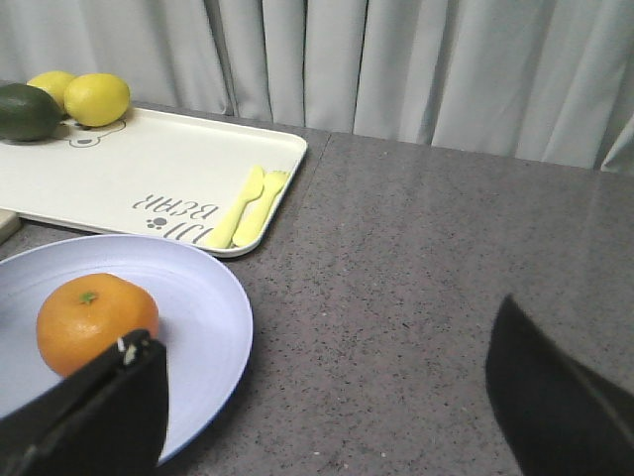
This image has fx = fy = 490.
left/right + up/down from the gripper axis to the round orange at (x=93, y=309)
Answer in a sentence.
Shift 6 in to the left and 3 in down.
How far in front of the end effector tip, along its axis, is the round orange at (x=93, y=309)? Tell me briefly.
Roughly 7 in.
